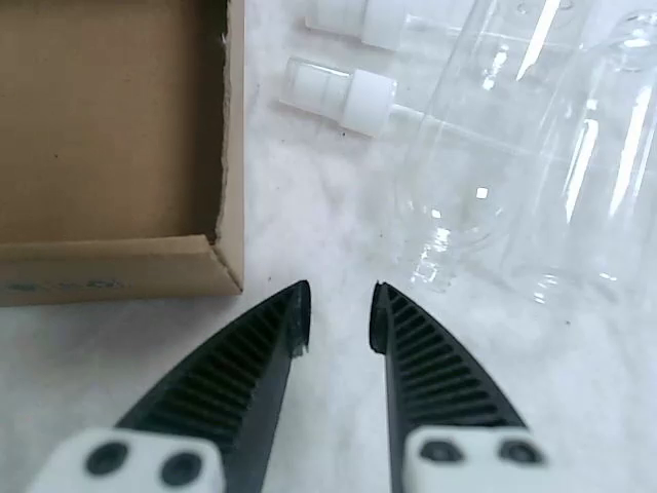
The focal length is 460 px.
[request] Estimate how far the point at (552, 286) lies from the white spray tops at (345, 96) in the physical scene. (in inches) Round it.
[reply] The estimated distance from the point at (552, 286) to the white spray tops at (345, 96) is 4 inches.
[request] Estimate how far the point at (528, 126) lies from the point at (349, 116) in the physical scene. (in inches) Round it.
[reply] The estimated distance from the point at (528, 126) to the point at (349, 116) is 3 inches.
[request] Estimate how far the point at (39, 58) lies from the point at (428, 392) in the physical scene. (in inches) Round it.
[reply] The estimated distance from the point at (39, 58) to the point at (428, 392) is 8 inches.
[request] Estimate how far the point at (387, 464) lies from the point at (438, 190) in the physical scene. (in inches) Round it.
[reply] The estimated distance from the point at (387, 464) to the point at (438, 190) is 4 inches.
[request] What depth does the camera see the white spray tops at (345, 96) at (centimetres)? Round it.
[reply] The distance from the camera to the white spray tops at (345, 96) is 18 centimetres.
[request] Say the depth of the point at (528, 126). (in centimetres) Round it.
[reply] The range from the camera to the point at (528, 126) is 20 centimetres.
